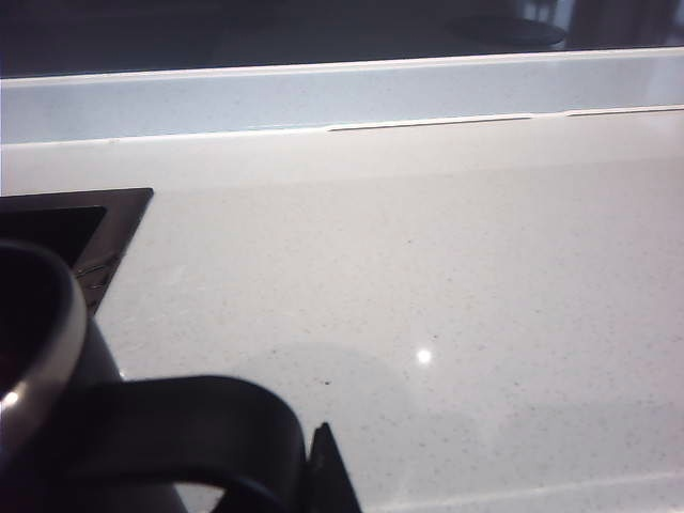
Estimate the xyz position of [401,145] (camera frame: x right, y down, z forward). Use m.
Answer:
(0.047, -0.097, 0.431)

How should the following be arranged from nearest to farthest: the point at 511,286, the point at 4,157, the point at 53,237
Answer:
the point at 511,286 → the point at 53,237 → the point at 4,157

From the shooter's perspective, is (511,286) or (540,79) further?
(540,79)

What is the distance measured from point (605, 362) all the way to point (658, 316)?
5.0 centimetres

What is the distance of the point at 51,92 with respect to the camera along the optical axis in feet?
1.36

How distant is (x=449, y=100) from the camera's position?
0.46m

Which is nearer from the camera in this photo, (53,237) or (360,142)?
(53,237)

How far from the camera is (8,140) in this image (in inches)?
17.02

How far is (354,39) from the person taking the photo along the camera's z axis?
432 millimetres

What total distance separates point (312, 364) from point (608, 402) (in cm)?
12.7

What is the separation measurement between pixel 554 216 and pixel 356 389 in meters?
0.20

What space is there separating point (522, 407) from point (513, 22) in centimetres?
36.7

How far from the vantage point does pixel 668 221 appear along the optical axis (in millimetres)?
322

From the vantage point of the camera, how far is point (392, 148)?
427 mm

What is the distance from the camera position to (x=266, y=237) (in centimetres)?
31.1

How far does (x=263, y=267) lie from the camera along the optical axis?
28.5 centimetres

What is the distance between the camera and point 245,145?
0.43 m

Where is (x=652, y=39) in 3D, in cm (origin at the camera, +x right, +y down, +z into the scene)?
(28.7, -20.4, 45.9)

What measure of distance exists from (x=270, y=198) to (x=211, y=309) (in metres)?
0.12

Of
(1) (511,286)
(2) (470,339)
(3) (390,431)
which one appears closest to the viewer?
(3) (390,431)

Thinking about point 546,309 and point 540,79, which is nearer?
point 546,309

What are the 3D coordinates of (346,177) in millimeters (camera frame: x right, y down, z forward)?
(-1, -60, 380)
